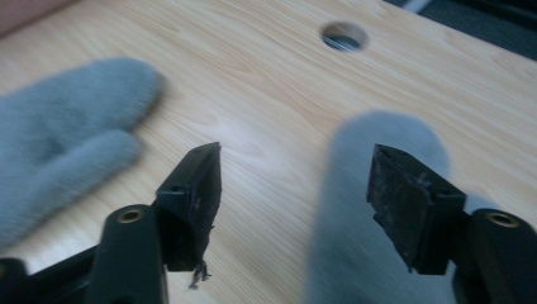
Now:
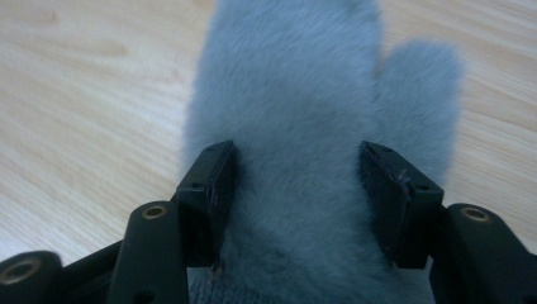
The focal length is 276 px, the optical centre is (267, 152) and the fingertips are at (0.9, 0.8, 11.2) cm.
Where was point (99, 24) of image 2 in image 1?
[245, 130]
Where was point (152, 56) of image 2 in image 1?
[281, 161]
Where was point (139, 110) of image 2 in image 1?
[272, 202]
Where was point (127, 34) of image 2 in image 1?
[264, 141]
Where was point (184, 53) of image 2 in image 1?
[302, 163]
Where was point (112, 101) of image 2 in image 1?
[252, 192]
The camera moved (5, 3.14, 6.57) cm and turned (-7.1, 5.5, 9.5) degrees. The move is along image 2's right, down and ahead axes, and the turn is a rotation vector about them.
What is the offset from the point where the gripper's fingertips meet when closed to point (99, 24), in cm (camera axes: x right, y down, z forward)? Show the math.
Match in image 1: (245, 130)
Lens distortion: small
With the camera's turn undone = (245, 130) rotated by (7.1, -5.5, -9.5) degrees = (211, 101)
Parallax in x = 211 - 99 = 112 px
Pixels from centre = 211 - 267 = -56 px
Depth = (focal length × move right - pixels from centre × move ahead) / parallax = (276 × 5 - (-56) × 6.57) / 112 = (1380 - (-367.92)) / 112 = 1747.92 / 112 = 15.6 cm
Right of the camera = (x - centre x) × depth / focal length = (99 - 267) × 15.6 / 276 = -9.5 cm
Down from the camera = (y - centre y) × depth / focal length = (24 - 152) × 15.6 / 276 = -7.2 cm
From the fingertips = (right, down, depth) - fingertips = (-9.5, -7.2, 15.6) - (0.9, 0.8, 11.2) = (-10.4, -8.0, 4.4) cm
Between the fingers? no
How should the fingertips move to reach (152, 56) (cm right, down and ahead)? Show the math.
Match in image 1: (281, 161)
Lens distortion: small
With the camera's turn undone = (281, 161) rotated by (7.1, -5.5, -9.5) degrees = (253, 127)
Parallax in x = 253 - 152 = 101 px
Pixels from centre = 253 - 267 = -14 px
Depth = (focal length × move right - pixels from centre × move ahead) / parallax = (276 × 5 - (-14) × 6.57) / 101 = (1380 - (-91.98)) / 101 = 1471.98 / 101 = 14.6 cm
Right of the camera = (x - centre x) × depth / focal length = (152 - 267) × 14.6 / 276 = -6.1 cm
Down from the camera = (y - centre y) × depth / focal length = (56 - 152) × 14.6 / 276 = -5.1 cm
From the fingertips = (right, down, depth) - fingertips = (-6.1, -5.1, 14.6) - (0.9, 0.8, 11.2) = (-7.0, -5.9, 3.4) cm
Between the fingers? no
